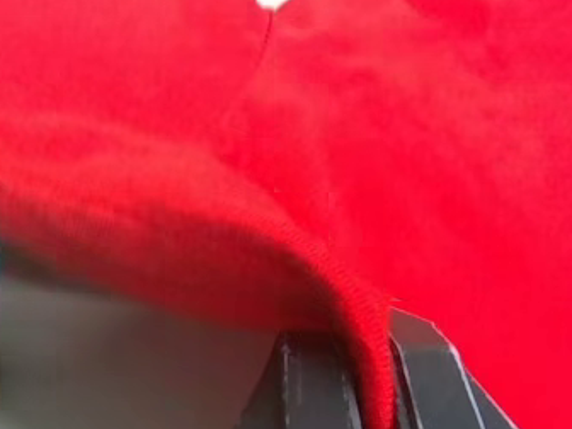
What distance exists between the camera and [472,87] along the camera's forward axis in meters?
0.169

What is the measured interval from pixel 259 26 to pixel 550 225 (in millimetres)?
82

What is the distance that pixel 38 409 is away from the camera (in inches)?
3.72

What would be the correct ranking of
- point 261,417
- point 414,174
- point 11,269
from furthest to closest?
point 414,174 → point 11,269 → point 261,417

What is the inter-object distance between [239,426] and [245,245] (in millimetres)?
21

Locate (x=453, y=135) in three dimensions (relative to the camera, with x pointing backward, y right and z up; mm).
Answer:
(-149, 37, 17)

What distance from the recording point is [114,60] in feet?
0.455

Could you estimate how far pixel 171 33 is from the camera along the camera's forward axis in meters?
0.151

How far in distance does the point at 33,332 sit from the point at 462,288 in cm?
7.4

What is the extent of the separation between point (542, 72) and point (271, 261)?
0.463 feet

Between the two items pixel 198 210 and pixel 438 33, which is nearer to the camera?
pixel 198 210

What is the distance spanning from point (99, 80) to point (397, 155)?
61mm

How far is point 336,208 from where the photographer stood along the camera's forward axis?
0.125 m

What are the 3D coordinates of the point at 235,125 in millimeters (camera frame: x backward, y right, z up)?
(-136, -10, 18)

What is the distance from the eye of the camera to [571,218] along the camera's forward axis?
14.6 centimetres

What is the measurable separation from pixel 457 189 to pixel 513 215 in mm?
13

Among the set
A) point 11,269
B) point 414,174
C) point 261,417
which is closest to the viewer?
point 261,417

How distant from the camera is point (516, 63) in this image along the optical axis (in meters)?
0.186

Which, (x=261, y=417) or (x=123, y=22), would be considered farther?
(x=123, y=22)

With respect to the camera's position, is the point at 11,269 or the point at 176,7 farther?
the point at 176,7

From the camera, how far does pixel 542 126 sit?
0.168 metres

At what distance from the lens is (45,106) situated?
0.123m

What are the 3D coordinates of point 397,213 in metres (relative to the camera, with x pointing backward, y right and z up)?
(-0.128, 0.021, 0.000)
